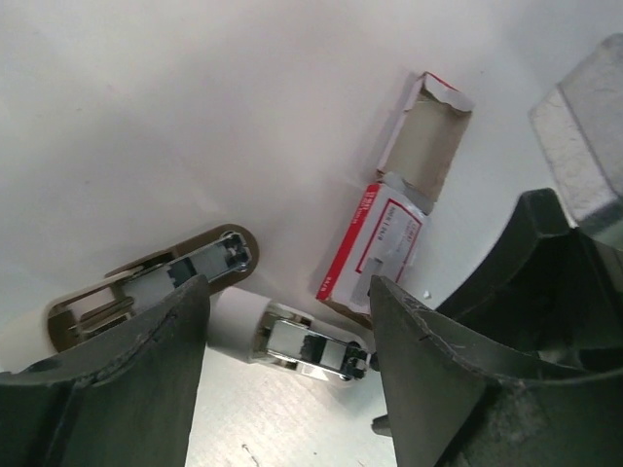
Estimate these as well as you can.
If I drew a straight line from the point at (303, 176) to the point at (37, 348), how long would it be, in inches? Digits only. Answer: 5.7
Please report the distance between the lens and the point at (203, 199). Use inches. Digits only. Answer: 7.7
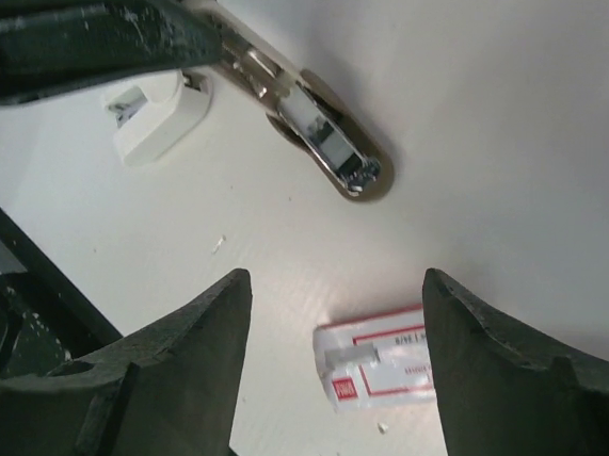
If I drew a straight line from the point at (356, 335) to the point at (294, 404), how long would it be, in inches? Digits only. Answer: 2.4
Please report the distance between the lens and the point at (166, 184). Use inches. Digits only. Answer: 10.9
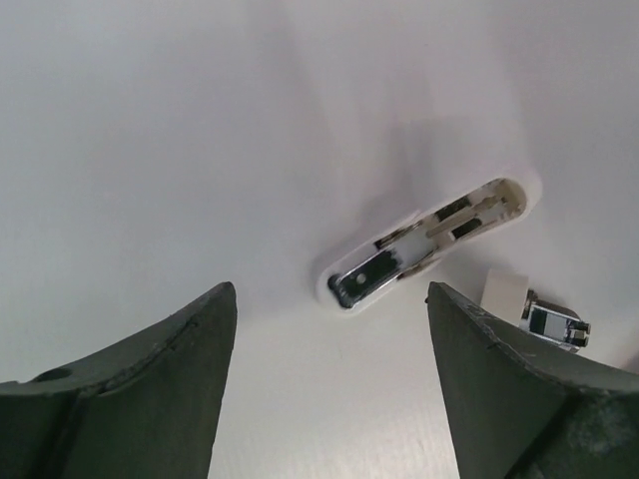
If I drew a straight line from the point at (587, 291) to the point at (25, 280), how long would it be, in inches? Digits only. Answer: 11.4
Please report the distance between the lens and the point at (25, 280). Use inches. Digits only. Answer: 7.7
